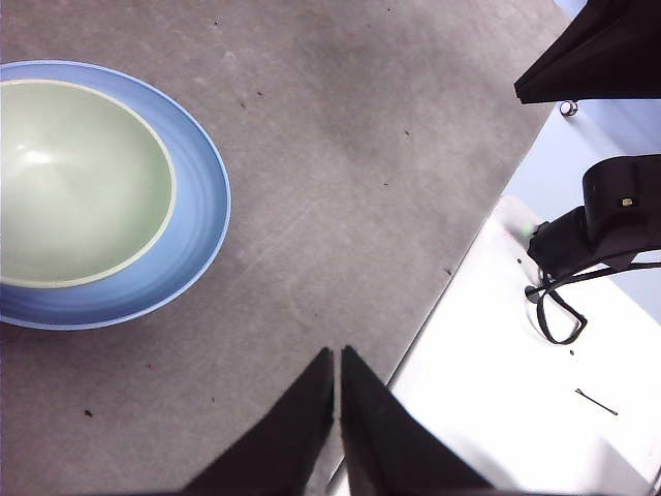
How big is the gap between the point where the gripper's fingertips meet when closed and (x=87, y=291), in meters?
0.214

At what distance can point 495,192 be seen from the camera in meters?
0.543

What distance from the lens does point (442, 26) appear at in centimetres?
63.3

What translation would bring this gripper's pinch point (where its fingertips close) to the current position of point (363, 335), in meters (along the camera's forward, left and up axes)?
(0.269, -0.020, -0.043)

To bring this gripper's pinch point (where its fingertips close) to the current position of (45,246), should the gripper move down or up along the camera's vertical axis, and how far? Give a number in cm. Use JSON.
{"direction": "up", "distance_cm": 3.1}

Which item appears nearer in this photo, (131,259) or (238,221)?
(131,259)

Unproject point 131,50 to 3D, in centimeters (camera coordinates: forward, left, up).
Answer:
(39.9, 17.5, 16.8)

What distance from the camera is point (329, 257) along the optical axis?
0.409m

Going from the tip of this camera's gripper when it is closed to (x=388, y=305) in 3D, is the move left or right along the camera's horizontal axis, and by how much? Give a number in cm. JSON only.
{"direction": "right", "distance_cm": 4.4}

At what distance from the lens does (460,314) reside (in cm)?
44.8

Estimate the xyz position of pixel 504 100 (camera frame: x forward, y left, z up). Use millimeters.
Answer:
(627, -221, 197)

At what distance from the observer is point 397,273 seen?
0.434 metres

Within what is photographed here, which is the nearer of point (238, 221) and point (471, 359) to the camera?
point (238, 221)

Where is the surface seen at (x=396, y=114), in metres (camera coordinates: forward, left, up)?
(0.521, -0.064, 0.149)

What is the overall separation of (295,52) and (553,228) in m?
0.327

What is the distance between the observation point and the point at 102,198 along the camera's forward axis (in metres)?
0.316

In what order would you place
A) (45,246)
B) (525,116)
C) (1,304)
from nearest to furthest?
(1,304) < (45,246) < (525,116)

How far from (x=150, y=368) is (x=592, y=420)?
0.417m

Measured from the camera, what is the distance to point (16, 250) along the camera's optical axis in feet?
0.917

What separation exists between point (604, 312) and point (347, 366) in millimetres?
530

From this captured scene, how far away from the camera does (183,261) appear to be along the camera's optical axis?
304 mm

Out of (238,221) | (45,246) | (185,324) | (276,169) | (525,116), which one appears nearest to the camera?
(45,246)

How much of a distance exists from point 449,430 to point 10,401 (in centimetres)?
31.3

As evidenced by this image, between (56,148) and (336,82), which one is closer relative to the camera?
(56,148)

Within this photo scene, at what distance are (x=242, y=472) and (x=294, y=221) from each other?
34.2 centimetres

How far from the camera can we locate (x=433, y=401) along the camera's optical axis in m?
0.396

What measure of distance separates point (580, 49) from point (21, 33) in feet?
1.290
